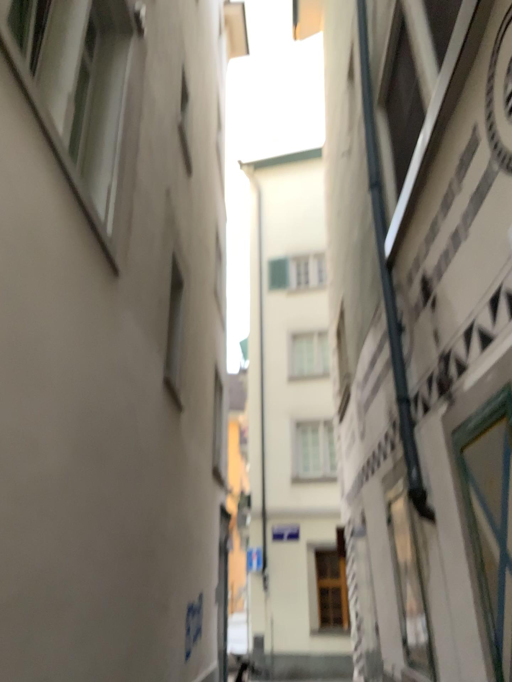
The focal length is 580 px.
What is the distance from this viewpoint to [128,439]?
395cm

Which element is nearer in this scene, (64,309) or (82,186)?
(64,309)

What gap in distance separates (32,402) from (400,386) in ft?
9.51

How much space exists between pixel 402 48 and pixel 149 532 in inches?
166

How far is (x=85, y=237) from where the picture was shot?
319 centimetres

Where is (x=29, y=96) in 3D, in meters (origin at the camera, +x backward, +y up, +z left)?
(-2.50, 1.06, 0.99)

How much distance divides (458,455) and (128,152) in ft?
10.2

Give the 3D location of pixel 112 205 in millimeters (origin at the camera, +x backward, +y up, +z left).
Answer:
(-3838, 893, 966)

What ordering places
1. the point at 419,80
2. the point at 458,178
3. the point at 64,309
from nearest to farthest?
1. the point at 64,309
2. the point at 458,178
3. the point at 419,80

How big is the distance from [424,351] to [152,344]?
2234 millimetres

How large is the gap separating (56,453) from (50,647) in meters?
0.83

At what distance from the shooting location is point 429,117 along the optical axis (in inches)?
133

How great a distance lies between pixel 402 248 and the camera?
434cm

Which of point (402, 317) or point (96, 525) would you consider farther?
point (402, 317)

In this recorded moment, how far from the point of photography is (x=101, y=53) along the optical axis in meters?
4.26

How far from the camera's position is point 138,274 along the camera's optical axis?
4480 millimetres

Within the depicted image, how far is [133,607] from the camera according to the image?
13.2 feet

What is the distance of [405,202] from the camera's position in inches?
161

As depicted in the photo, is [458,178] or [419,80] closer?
[458,178]

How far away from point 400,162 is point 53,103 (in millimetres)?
2616

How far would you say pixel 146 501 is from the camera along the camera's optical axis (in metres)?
4.50

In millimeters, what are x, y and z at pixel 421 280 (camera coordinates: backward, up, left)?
(-3865, 399, -1101)

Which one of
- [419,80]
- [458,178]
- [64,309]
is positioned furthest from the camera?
[419,80]
